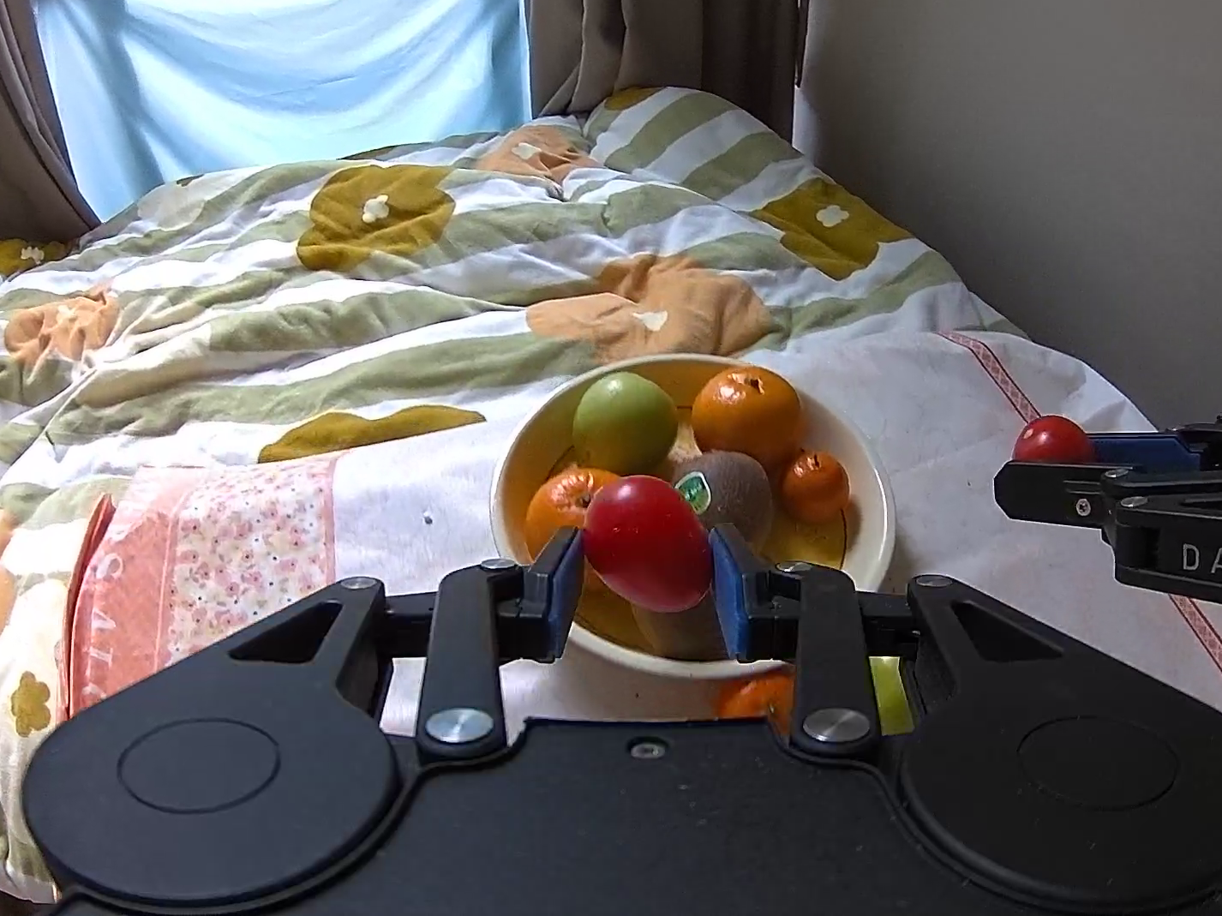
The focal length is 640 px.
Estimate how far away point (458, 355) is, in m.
0.690
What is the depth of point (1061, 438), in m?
0.171
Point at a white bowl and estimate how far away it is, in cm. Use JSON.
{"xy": [541, 442], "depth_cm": 34.4}
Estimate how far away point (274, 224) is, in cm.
89.2
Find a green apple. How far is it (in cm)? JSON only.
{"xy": [626, 418], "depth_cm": 32.6}
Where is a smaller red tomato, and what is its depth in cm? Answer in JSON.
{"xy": [1051, 438], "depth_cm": 17.2}
